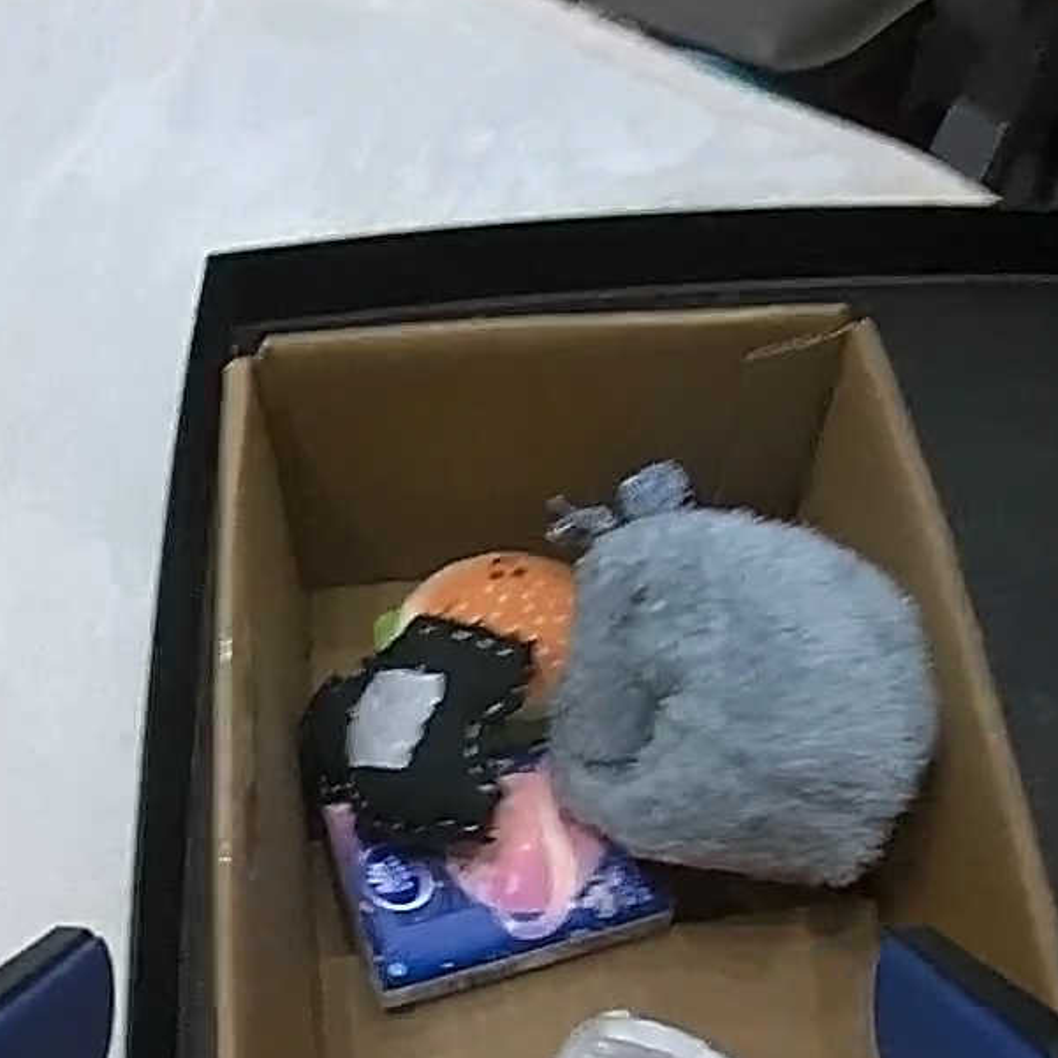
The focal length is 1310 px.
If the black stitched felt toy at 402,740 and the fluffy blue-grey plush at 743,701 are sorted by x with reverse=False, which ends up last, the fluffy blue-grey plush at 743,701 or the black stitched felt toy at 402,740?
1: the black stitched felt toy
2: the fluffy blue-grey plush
2
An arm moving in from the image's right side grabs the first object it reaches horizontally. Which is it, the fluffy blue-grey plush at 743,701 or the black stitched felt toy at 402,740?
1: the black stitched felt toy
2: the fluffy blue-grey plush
2
